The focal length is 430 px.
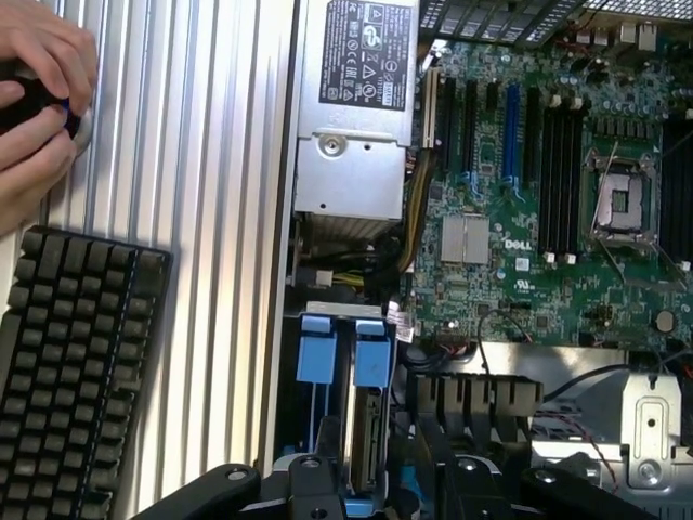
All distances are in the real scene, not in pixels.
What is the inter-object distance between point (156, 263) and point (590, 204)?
0.40 meters

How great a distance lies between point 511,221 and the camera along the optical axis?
1.308 ft

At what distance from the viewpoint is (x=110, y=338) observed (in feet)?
1.17

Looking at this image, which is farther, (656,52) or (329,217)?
(656,52)

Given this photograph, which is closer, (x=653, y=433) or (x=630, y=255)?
(x=653, y=433)

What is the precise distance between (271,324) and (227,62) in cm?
29.7

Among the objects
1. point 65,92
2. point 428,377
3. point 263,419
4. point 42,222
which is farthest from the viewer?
point 42,222

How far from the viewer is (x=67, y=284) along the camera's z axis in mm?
354

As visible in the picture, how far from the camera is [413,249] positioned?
1.035ft

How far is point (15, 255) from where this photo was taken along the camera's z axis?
0.38 meters

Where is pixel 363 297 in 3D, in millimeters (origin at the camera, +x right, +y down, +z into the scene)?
(14, 25, 333)

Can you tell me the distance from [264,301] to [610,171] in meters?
0.35

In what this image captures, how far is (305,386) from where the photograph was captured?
274mm

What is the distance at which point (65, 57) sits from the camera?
33.4cm

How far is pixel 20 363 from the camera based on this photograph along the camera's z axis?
34.9 centimetres

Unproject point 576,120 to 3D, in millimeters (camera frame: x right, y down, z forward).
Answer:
(221, -138, 405)

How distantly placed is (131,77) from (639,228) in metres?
0.51

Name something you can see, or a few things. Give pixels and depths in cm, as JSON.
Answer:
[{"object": "black keyboard", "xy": [77, 368], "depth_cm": 35.2}, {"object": "disk", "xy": [366, 438], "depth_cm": 25.2}]
